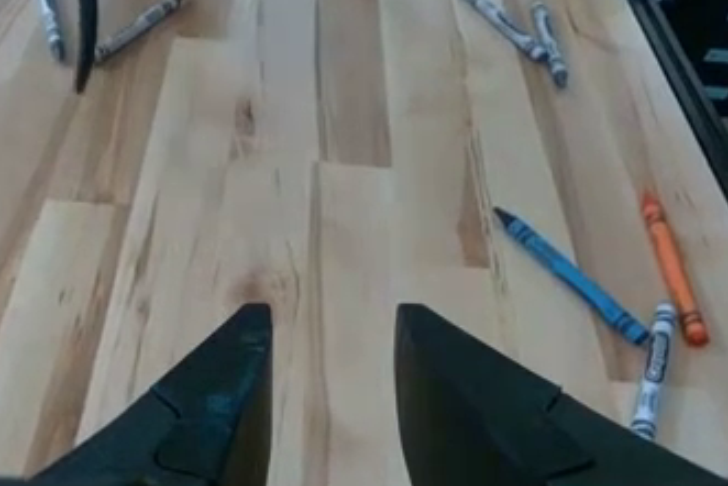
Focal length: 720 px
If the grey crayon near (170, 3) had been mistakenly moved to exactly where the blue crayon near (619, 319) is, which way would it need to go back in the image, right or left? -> left
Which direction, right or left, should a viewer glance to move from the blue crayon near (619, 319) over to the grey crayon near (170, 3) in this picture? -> left
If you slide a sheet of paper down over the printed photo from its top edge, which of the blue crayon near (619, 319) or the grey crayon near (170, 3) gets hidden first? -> the grey crayon
